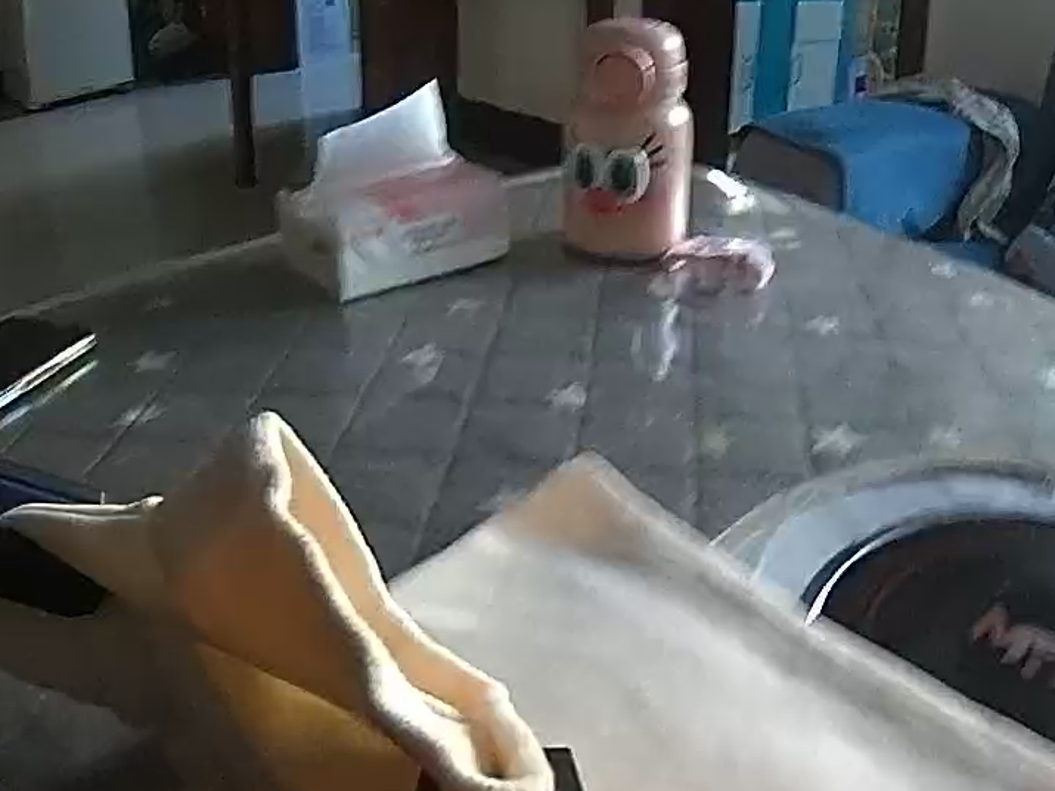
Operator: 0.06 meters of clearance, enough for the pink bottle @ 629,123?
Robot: No
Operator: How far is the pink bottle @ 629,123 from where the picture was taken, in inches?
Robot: 25.3 inches
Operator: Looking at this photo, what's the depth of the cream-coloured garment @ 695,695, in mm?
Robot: 359 millimeters
